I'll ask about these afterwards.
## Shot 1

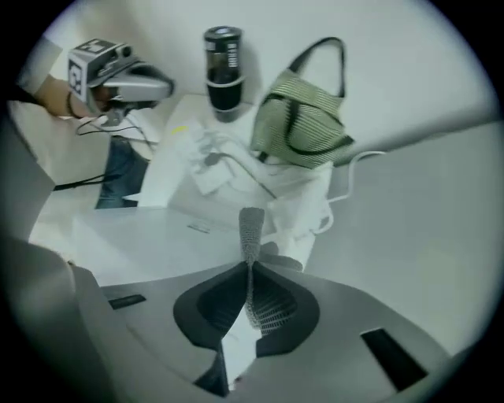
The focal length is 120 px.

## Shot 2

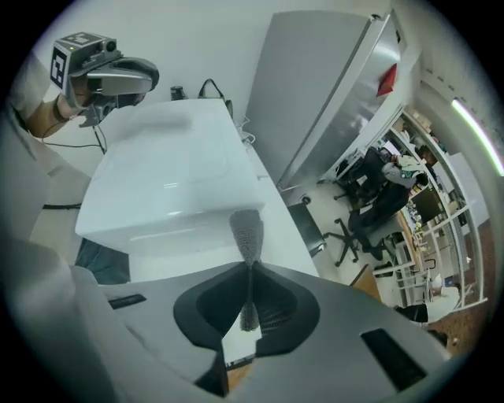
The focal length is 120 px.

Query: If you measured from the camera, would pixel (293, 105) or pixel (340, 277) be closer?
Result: It looks like pixel (293, 105) is nearer.
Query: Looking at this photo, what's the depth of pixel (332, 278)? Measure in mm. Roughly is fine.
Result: Approximately 1451 mm.
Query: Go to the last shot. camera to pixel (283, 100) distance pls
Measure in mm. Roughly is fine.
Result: Depth: 540 mm.
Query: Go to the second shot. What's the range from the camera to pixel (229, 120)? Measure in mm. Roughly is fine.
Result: Depth: 307 mm.
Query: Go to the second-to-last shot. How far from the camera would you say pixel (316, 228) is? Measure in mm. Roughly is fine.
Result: Around 381 mm.
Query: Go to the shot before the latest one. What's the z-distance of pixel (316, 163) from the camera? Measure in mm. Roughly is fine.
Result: 316 mm or so.
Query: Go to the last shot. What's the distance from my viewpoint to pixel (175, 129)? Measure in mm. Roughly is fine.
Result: That's 235 mm.
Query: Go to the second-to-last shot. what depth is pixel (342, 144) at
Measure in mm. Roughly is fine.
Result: Depth: 219 mm.
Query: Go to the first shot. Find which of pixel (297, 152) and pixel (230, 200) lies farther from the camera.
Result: It's pixel (230, 200).
